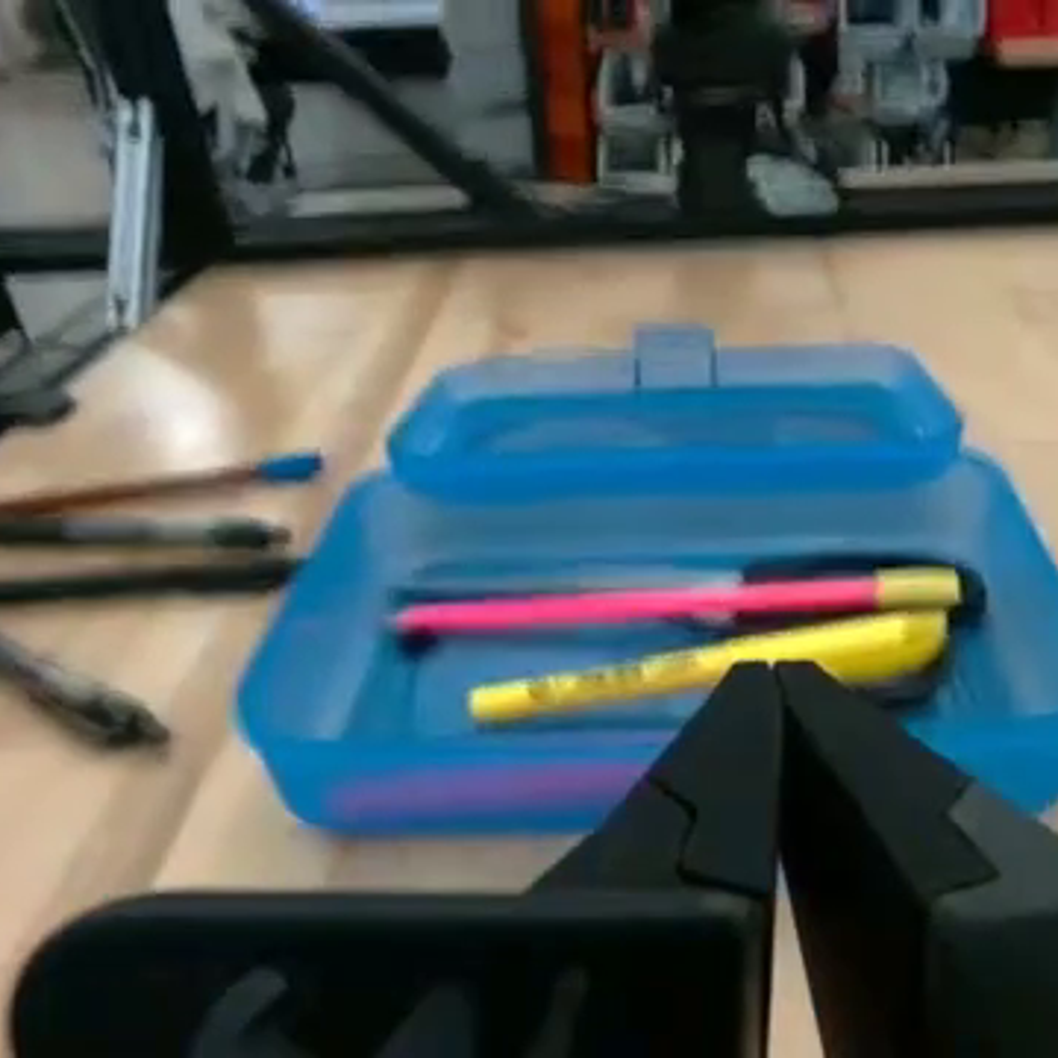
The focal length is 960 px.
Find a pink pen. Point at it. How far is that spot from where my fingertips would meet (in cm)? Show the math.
Where the fingertips would meet: pixel (768, 696), depth ≈ 10.9 cm
Pink pen: pixel (648, 612), depth ≈ 29.6 cm
Forward = object depth − fingertip depth = 29.6 − 10.9 = 18.7 cm
Right of the fingertips ≈ -1.9 cm
Down from the fingertips ≈ 0.6 cm
Total distance = √(forward² + right² + down²) = √(18.7² + (-1.9)² + 0.6²) = 18.8 cm
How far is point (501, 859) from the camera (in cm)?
23.5
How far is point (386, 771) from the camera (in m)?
0.23
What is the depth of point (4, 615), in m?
0.33
